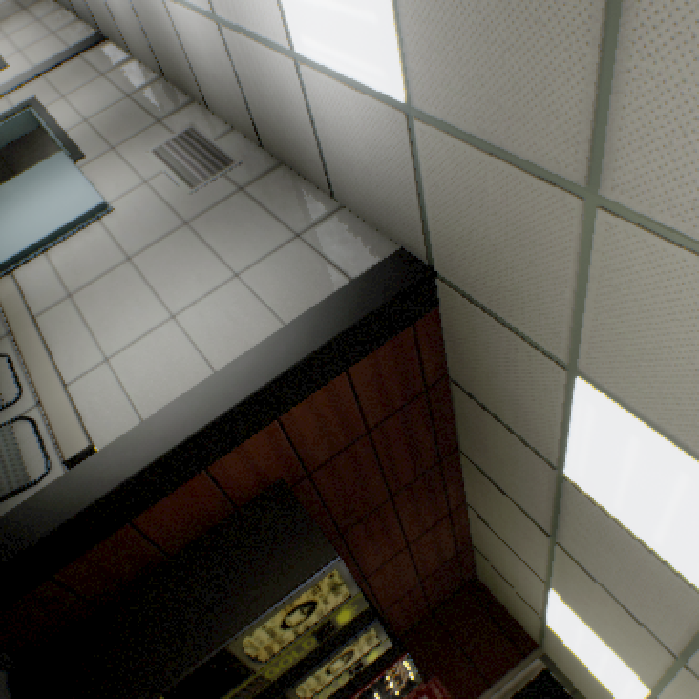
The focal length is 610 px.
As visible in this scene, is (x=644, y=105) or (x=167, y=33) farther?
(x=167, y=33)

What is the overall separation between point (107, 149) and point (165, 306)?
93.5 inches

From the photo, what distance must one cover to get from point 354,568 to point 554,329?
325 centimetres

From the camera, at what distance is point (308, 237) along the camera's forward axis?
13.1 feet

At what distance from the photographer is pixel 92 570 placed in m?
3.30

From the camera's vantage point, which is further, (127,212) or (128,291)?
(127,212)

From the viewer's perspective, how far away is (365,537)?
199 inches

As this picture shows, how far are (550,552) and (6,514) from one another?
3760 mm

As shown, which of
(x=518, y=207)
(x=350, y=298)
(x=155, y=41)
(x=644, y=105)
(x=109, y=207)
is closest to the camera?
(x=644, y=105)

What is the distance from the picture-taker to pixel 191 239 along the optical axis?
168 inches

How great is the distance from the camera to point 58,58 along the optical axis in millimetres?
7090

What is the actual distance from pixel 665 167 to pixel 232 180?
3.38 meters

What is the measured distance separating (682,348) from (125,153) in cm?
469

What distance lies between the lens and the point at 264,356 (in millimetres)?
3384

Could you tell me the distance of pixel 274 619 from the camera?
10.9ft

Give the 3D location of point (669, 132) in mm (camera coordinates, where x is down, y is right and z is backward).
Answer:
(-603, 886, -1819)

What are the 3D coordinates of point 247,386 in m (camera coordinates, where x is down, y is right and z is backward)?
(0.21, -0.56, -3.27)

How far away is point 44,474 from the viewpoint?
121 inches

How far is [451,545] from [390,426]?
261 centimetres

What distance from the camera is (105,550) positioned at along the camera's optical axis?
3.28m

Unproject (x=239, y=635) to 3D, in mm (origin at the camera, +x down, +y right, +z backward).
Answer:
(1530, -596, -3173)

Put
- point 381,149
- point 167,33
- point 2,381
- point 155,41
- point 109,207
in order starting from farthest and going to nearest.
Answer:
point 155,41
point 167,33
point 109,207
point 2,381
point 381,149

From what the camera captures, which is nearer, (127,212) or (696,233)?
(696,233)
